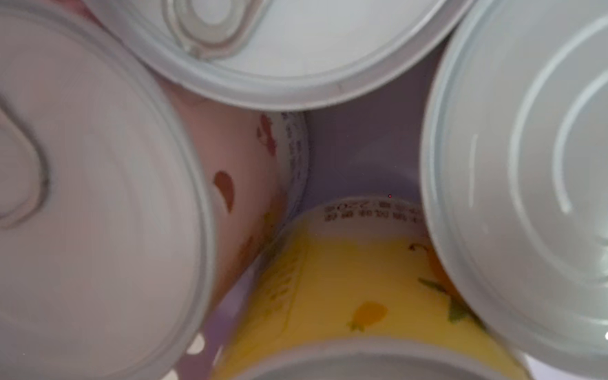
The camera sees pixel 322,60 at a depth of 7.6 centimetres.
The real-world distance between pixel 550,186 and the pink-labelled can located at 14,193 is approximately 9.8 centimetres.
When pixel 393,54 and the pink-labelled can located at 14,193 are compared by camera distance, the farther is the pink-labelled can located at 14,193.
